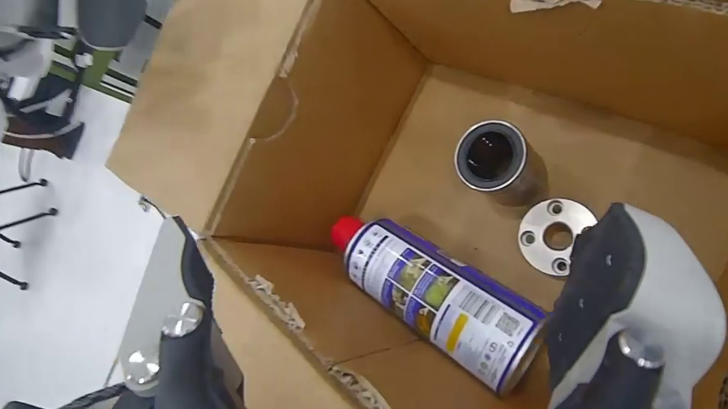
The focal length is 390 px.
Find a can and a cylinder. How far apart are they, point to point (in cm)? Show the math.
Can: at (445, 306), depth ≈ 26.8 cm
Cylinder: at (492, 165), depth ≈ 27.3 cm
Difference across the image ≈ 10.4 cm
Depth difference = 27.3 − 26.8 = 0.5 cm
Distance = √(difference across the image² + depth difference²) = √(10.4² + 0.5²) = 10.4 cm
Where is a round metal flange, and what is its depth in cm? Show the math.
Pixel: (556, 233)
Opposite edges: (532, 267), (569, 200)
Apparent size = √((569 − 532)² + (267 − 200)²) = 77 px
Real size ≈ 5.6 cm
Distance from the camera = focal length × real size ÷ apparent size = 390 × 5.6 ÷ 77 = 28.4 cm
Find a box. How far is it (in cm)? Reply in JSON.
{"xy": [616, 54], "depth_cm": 20.4}
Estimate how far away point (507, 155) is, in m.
0.267
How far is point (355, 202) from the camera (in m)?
0.400
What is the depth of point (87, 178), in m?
2.223
